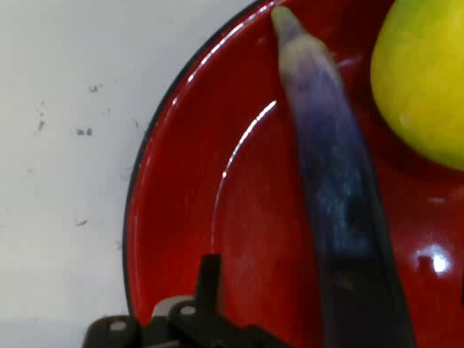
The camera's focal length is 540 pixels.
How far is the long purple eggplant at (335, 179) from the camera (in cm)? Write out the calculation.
Real size ~ 3.0 cm
Edge pixels: (301, 185), (373, 174)
Size in pixels = sqrt((373 - 301)**2 + (185 - 174)**2) = 73 px
Distance = focal length * real size / size in pixels = 540 * 3.0 / 73 = 22.2 cm
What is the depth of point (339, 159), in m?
0.223
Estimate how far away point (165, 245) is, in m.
0.246
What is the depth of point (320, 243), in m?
0.222
